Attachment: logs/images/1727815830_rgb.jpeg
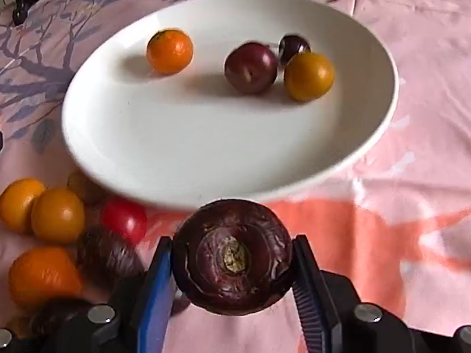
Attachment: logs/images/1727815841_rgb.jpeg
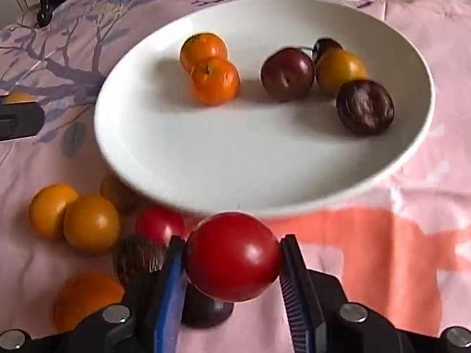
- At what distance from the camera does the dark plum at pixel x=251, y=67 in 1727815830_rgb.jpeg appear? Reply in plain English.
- The depth is 25.1 centimeters.
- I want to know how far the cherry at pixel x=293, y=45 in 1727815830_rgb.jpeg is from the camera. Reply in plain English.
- Approximately 27.5 centimeters.
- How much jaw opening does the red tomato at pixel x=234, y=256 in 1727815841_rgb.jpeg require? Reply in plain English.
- About 2.9 centimeters, judging by the image.
